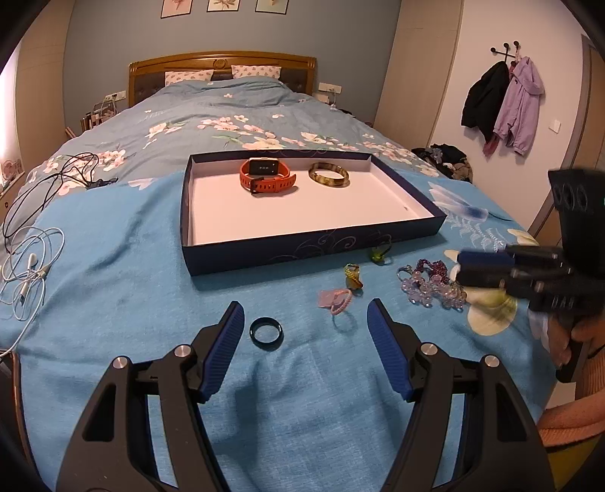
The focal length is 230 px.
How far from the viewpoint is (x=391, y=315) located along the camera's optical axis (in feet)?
0.572

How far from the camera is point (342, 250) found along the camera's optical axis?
8.63 inches

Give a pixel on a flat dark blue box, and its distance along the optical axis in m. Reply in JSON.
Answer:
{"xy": [303, 250], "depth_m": 0.198}

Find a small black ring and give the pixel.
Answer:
(266, 333)

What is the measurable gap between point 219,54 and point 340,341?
2333mm

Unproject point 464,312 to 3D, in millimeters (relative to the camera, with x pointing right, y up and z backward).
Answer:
(158, -67, -184)

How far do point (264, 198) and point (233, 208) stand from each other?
0.136ft

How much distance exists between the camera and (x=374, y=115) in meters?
2.396

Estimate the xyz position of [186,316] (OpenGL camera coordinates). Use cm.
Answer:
(-8.4, -5.1, -14.3)

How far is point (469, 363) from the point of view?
0.212 ft

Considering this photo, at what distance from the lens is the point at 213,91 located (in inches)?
53.68

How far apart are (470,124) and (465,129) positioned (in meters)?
0.144

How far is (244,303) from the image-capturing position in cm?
16.3

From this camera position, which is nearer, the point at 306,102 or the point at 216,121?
the point at 216,121

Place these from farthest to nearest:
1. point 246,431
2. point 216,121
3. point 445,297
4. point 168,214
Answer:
point 216,121
point 168,214
point 445,297
point 246,431

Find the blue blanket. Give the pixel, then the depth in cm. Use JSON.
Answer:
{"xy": [114, 273], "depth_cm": 15.0}

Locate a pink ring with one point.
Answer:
[339, 301]

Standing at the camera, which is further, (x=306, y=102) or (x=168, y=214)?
(x=306, y=102)

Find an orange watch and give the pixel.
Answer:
[267, 176]

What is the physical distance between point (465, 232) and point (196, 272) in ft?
1.203

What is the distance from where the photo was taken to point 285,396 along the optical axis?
0.380 feet

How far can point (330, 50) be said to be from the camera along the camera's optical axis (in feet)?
5.693
